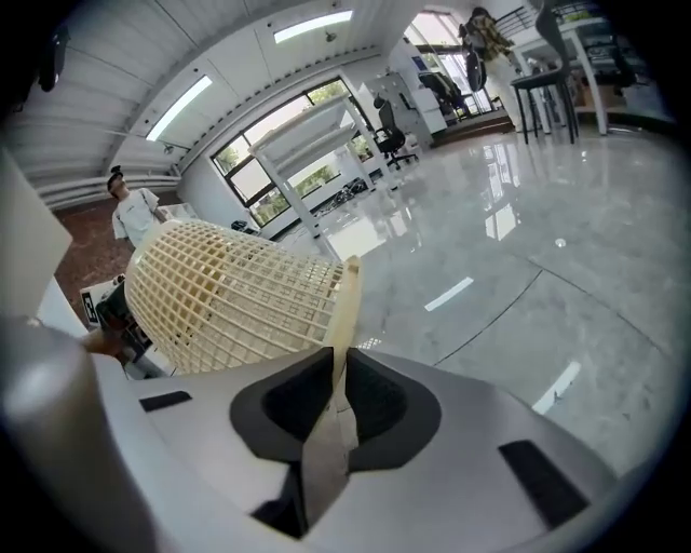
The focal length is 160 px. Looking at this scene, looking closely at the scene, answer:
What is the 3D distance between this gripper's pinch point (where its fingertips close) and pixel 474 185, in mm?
823

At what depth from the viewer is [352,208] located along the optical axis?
1.392m

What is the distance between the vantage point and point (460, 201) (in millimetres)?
493

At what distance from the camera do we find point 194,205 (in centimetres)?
298.4

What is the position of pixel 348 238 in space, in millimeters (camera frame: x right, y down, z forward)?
(30, -169, 827)

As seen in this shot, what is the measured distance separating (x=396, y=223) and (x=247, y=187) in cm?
408.4

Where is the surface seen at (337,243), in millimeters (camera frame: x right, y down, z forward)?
(-26, -145, 853)

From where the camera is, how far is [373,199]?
50.73 inches

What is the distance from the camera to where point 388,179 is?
1141mm

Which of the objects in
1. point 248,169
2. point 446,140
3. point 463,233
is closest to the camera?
point 463,233

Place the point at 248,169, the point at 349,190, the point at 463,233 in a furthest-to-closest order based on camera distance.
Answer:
the point at 248,169, the point at 349,190, the point at 463,233

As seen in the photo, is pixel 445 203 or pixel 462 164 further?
pixel 462 164

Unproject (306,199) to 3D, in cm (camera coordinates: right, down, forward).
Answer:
(-82.9, -164.8, 352.9)

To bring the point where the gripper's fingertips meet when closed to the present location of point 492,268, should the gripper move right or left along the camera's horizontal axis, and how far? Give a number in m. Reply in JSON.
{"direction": "right", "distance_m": 0.299}

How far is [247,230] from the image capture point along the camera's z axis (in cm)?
278.7

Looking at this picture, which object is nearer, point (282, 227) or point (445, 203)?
point (445, 203)

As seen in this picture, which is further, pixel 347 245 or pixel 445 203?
pixel 347 245

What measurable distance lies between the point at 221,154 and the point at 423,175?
4384 mm

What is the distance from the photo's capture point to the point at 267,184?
3408 millimetres

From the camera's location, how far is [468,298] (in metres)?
0.252

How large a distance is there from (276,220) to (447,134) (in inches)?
165.08

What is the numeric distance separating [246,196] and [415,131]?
13.464ft

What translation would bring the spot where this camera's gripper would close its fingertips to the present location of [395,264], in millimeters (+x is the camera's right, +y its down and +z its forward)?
(157, -73, 338)

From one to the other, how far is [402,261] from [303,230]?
1.759 m

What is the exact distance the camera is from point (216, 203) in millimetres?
3127

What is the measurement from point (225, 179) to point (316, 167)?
2.220m
